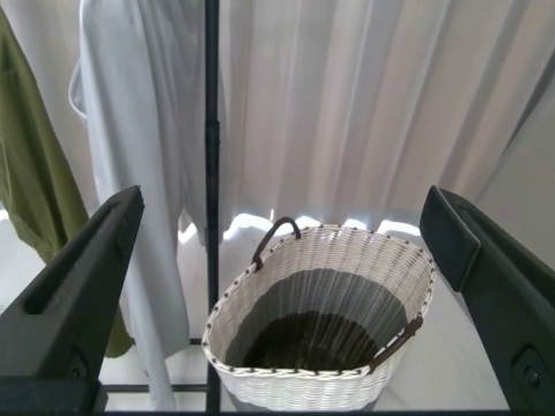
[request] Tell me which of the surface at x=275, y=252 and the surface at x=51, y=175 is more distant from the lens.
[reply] It's the surface at x=275, y=252.
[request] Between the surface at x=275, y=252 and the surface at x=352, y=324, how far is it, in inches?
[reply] Roughly 15.2 in in a straight line.
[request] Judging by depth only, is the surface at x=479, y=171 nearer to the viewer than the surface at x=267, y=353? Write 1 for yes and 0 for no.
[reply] 0
